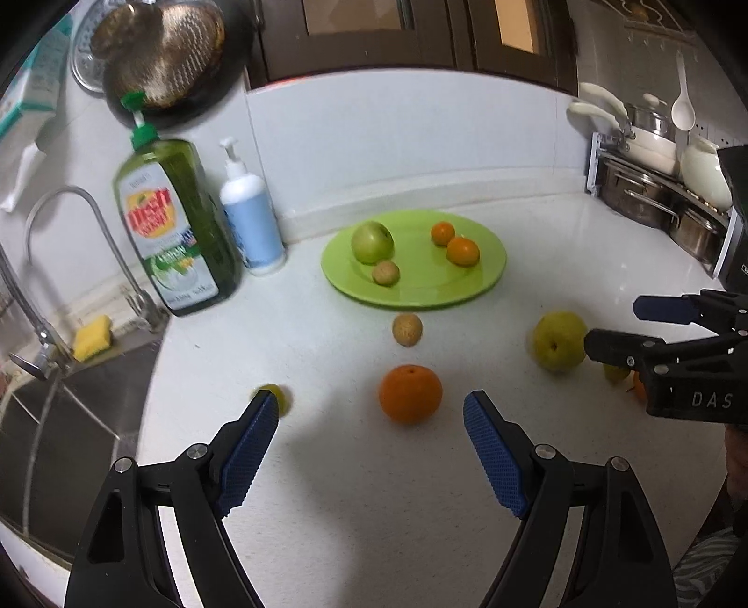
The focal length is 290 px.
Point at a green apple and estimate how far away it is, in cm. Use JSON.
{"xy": [372, 243], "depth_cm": 31.5}
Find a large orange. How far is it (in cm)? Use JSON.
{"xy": [411, 389], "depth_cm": 17.4}
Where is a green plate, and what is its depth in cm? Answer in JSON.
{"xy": [429, 281], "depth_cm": 30.2}
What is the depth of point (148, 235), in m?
0.24
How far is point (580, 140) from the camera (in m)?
0.45
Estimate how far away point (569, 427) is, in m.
0.16
